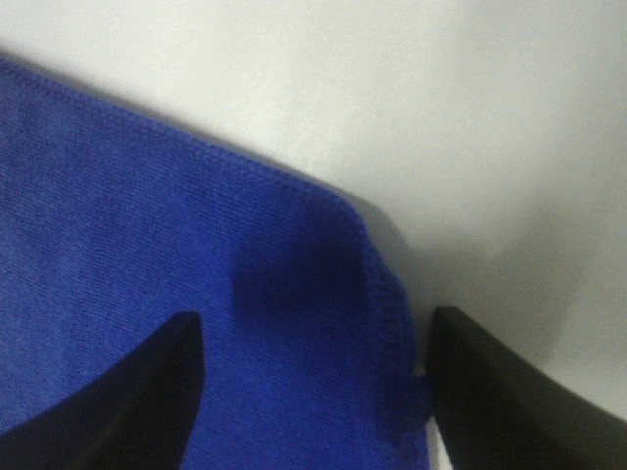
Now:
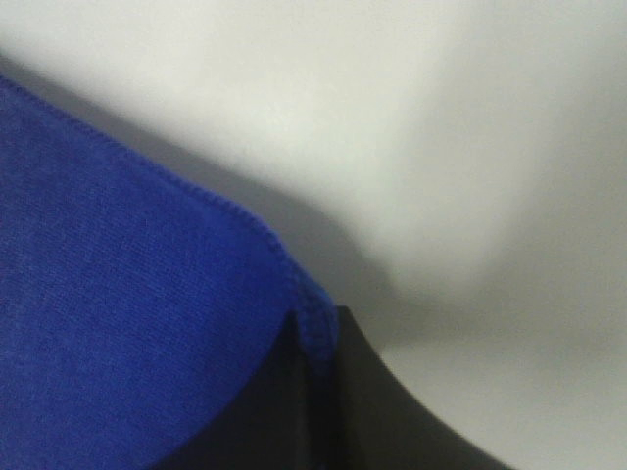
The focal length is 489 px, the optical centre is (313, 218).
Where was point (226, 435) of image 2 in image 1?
on the gripper
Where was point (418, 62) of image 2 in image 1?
out of view
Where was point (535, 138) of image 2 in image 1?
out of view
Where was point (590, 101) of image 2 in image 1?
out of view
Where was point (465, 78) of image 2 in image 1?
out of view
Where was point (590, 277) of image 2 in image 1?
out of view
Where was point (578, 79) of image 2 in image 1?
out of view
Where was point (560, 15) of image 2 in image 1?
out of view
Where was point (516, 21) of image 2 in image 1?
out of view
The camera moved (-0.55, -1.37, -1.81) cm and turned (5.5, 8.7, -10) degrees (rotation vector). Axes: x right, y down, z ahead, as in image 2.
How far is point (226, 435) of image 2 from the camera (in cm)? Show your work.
Same point in image 1: it moves with the camera, so can't triangulate
Depth ≈ 6.8 cm
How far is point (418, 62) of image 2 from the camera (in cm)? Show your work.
Same point in image 1: out of view, so can't triangulate
Depth ≈ 12.1 cm
